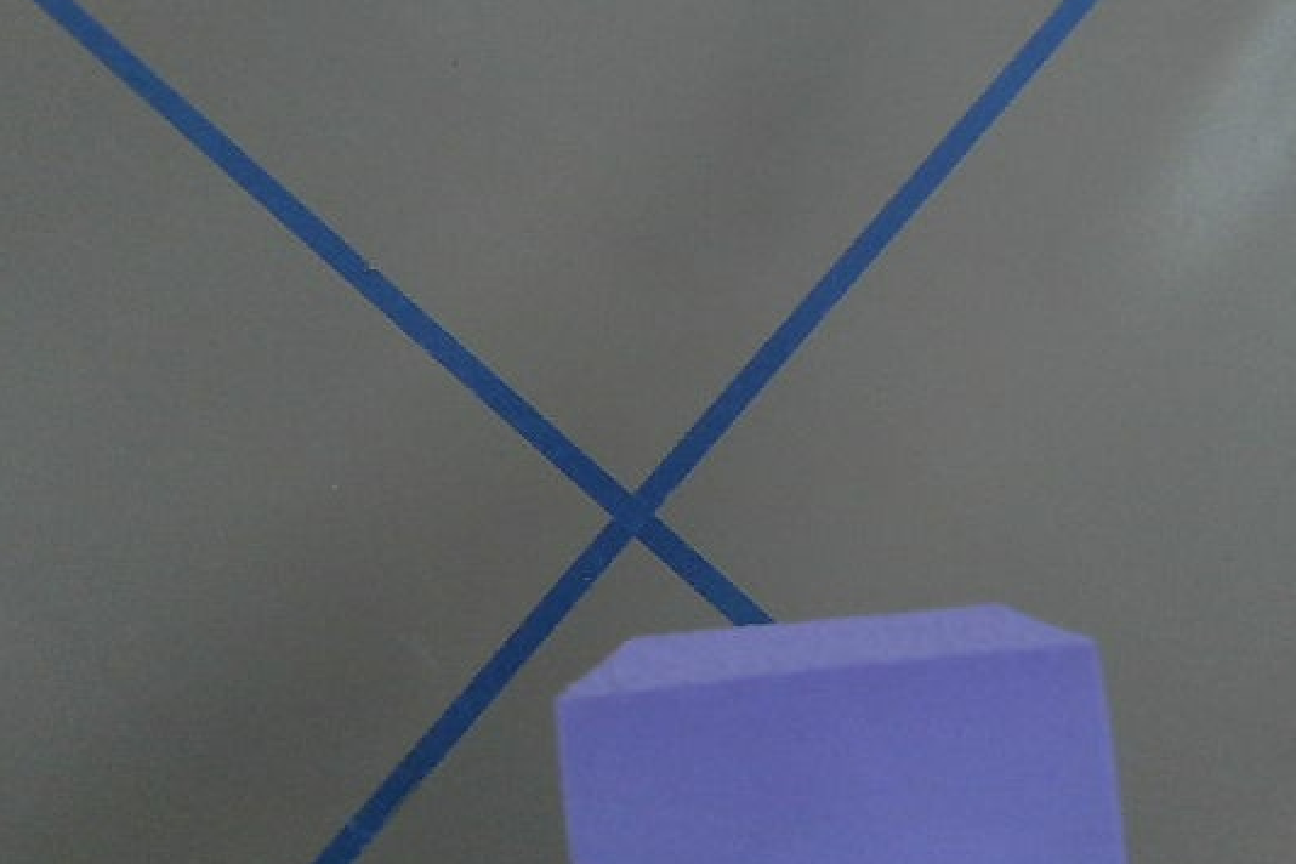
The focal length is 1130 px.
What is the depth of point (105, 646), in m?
0.39
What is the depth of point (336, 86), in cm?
42.4
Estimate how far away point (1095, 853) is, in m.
0.12
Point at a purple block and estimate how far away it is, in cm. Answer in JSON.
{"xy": [904, 753], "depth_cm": 11.5}
